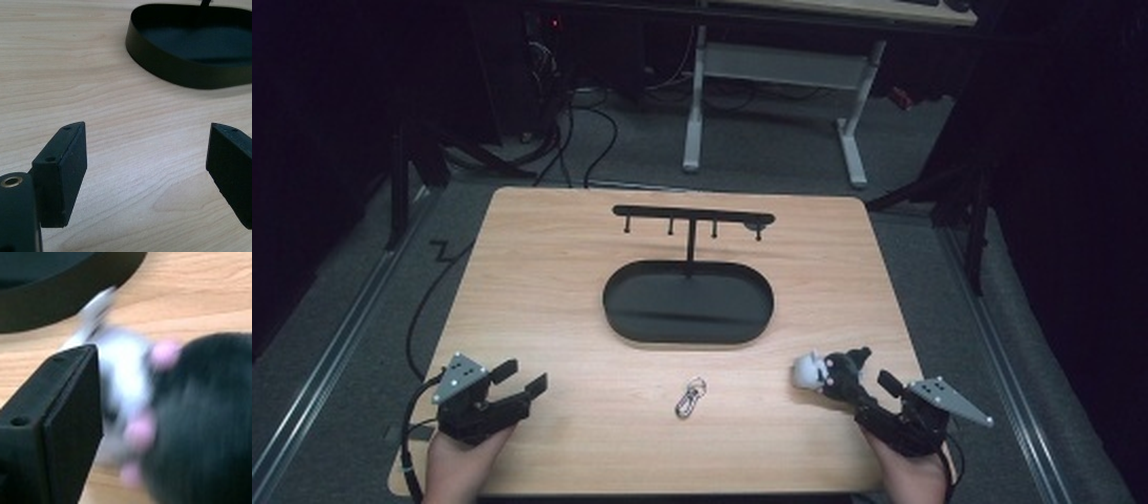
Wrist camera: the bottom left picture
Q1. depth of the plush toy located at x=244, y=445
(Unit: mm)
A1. ~109 millimetres.

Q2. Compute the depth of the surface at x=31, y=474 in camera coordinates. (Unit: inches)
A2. ~2.9 inches.

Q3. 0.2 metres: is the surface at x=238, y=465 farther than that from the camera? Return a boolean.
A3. False

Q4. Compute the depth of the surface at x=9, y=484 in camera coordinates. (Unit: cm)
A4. ~7.5 centimetres.

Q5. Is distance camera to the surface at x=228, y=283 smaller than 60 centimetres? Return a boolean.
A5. True

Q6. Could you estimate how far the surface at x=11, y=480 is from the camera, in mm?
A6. ~75 millimetres.

